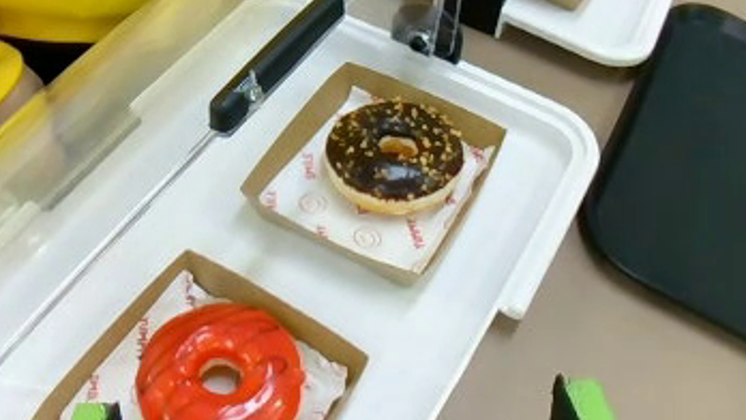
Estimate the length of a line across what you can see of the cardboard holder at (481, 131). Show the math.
Actual span ≈ 13.5 cm
Edges: (288, 125), (467, 214)
Span in pixels = sqrt((467 - 288)^2 + (214 - 125)^2) = 200 px
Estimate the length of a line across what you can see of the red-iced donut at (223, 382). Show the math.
Actual span ≈ 8.9 cm
Edges: (139, 404), (299, 364)
Span in pixels = sqrt((299 - 139)^2 + (404 - 364)^2) = 165 px
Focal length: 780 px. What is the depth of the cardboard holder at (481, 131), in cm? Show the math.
Distance = focal length * actual span / span in pixels = 780 * 13.5 / 200 = 52.6 cm
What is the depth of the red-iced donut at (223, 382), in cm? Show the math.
Distance = focal length * actual span / span in pixels = 780 * 8.9 / 165 = 42.1 cm
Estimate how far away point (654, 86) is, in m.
0.599
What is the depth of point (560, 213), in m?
0.493
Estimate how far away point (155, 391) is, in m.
0.398
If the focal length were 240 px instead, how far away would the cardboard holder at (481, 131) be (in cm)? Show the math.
Distance = focal length * actual span / span in pixels = 240 * 13.5 / 200 = 16.2 cm
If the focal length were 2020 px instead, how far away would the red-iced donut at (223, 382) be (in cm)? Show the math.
Distance = focal length * actual span / span in pixels = 2020 * 8.9 / 165 = 109.0 cm
